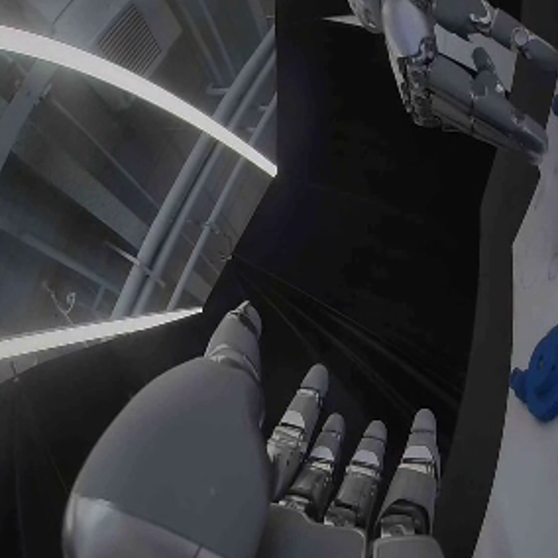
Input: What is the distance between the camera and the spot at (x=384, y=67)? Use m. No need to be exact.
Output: About 1.03 m
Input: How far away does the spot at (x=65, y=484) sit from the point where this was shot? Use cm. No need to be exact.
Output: About 49 cm
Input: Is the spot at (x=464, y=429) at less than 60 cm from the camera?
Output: Yes
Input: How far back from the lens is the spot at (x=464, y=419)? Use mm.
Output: About 300 mm
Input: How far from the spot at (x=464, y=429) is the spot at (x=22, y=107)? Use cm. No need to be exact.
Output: About 230 cm
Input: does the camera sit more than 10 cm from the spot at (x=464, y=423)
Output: Yes
